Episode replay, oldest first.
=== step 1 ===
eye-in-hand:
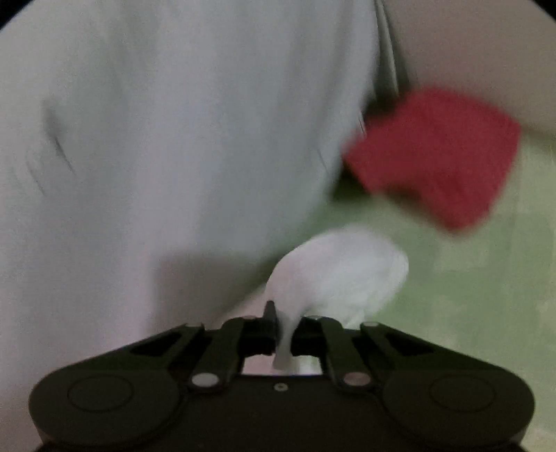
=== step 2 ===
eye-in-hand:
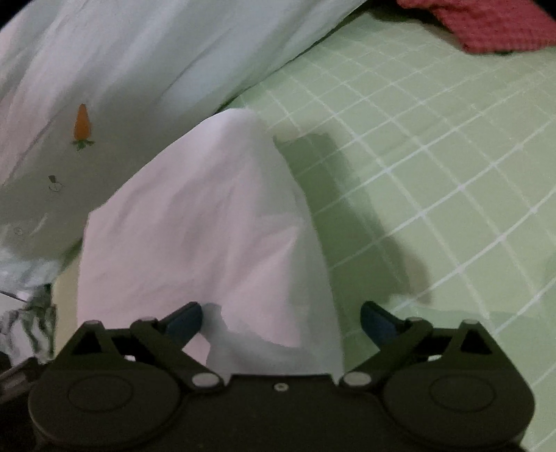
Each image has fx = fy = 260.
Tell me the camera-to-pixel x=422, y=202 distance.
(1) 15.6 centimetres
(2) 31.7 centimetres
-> 1
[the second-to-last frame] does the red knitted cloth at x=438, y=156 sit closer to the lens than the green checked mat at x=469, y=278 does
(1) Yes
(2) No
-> 2
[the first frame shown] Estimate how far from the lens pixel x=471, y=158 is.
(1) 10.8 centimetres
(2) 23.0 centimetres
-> 2
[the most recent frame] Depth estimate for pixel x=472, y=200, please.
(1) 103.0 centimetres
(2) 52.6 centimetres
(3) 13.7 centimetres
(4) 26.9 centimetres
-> 3
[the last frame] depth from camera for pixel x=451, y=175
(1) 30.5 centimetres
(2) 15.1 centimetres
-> 2
